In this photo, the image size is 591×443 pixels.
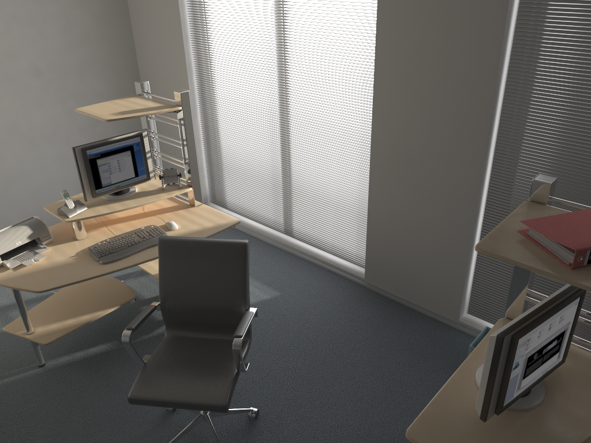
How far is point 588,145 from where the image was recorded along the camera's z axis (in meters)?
2.67

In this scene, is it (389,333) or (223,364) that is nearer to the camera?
(223,364)

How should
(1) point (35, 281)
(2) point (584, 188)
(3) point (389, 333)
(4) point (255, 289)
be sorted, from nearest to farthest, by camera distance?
(2) point (584, 188) → (1) point (35, 281) → (3) point (389, 333) → (4) point (255, 289)

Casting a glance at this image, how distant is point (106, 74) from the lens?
489cm

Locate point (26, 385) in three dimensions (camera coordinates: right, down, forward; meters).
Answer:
(-1.69, 1.03, 3.22)

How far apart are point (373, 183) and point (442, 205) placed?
0.53m

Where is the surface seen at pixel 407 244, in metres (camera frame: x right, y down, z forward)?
(0.79, 0.17, 3.64)

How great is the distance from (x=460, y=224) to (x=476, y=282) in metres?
0.45

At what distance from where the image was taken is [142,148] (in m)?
3.53

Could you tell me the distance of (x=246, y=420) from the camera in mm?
2936

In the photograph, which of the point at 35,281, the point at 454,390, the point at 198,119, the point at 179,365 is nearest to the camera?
the point at 454,390

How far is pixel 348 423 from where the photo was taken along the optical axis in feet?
9.51

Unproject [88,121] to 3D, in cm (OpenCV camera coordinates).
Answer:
(-198, -95, 489)

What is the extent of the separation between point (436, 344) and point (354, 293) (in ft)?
2.50

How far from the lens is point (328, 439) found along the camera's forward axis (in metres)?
2.80

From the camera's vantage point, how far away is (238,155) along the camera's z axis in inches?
184

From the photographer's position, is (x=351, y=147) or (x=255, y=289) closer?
(x=351, y=147)

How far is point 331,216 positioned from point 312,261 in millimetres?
476

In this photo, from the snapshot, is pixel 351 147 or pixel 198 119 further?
pixel 198 119

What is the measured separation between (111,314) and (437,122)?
2.68m

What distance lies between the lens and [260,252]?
14.9 ft

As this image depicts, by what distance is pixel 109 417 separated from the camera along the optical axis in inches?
117

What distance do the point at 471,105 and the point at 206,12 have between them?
2.44 meters
